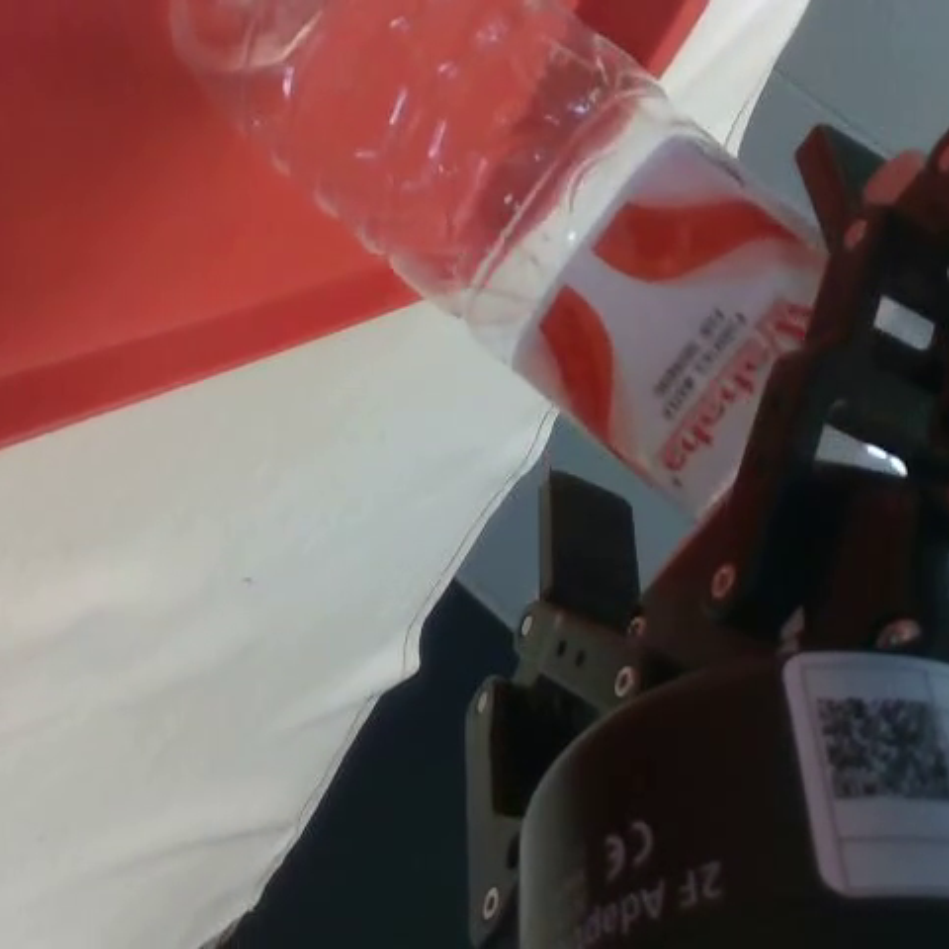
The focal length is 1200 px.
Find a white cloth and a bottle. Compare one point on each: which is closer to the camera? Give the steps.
White cloth: at (176, 592), depth ≈ 48.2 cm
Bottle: at (493, 147), depth ≈ 22.1 cm
Depths: 22.1 < 48.2
Closer: bottle
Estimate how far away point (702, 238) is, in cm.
21.2
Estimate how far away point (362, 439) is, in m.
0.53
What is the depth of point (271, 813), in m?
0.91
